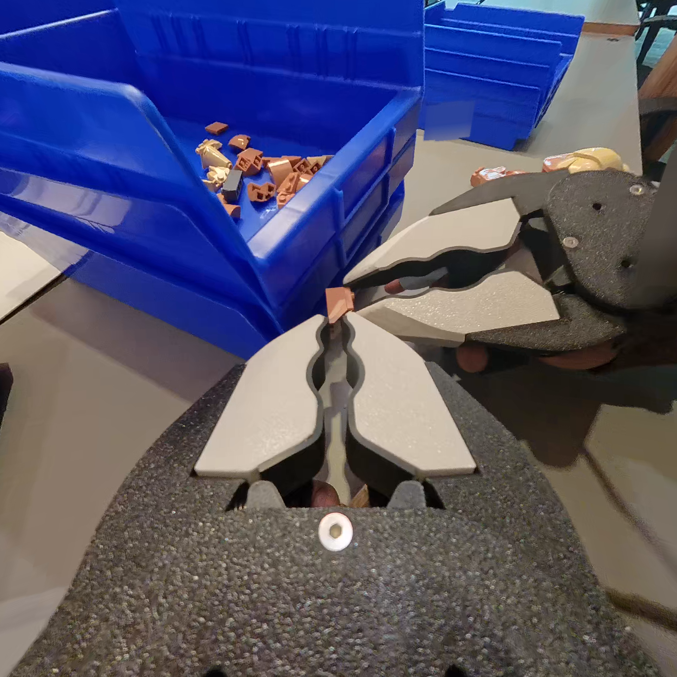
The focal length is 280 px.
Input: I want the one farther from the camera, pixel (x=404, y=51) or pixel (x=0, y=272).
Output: Pixel (x=0, y=272), it's more distant.
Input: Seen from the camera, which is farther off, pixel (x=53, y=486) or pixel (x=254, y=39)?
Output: I think pixel (x=254, y=39).
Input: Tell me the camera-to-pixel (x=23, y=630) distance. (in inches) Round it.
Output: The depth is 6 in.
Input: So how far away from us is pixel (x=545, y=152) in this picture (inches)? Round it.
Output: That's 22 in.
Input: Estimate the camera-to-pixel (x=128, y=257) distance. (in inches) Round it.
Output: Looks like 6 in.
